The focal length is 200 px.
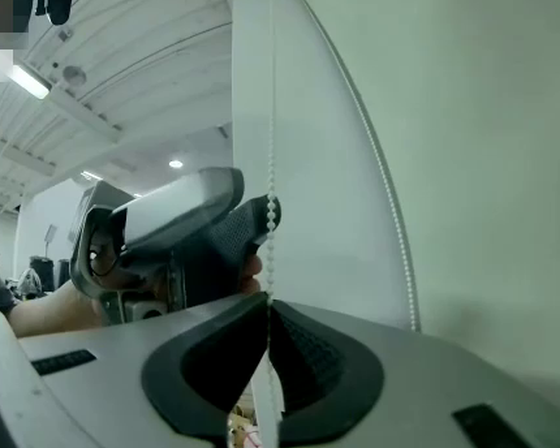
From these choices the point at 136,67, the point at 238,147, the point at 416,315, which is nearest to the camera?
the point at 416,315

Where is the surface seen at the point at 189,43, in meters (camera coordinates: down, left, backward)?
(-1.272, 0.637, -0.968)

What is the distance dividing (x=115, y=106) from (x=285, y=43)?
2041 mm

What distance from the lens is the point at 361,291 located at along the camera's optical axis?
23.7 cm

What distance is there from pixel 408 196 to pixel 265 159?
0.208 metres

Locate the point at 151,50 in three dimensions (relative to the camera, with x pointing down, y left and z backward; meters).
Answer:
(-1.243, 0.928, -0.925)

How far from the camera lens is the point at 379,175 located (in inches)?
10.00

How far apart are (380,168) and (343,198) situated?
71mm

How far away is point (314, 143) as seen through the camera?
0.903 feet

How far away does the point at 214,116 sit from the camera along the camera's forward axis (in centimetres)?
157.9

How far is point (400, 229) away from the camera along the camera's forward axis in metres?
0.237

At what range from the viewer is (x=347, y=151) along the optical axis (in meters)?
0.266

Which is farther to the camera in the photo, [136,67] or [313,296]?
[136,67]

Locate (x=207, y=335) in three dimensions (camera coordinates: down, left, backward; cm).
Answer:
(4.4, 2.7, -6.9)

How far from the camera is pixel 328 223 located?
0.837 feet

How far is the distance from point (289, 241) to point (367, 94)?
0.267 m

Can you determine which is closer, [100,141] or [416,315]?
[416,315]

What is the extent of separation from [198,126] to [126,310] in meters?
1.882

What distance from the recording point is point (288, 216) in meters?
0.264

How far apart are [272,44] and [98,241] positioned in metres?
0.470

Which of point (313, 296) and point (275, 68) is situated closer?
point (313, 296)

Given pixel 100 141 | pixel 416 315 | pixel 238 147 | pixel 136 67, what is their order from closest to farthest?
pixel 416 315 < pixel 238 147 < pixel 136 67 < pixel 100 141

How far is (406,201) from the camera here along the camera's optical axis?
9.32 inches
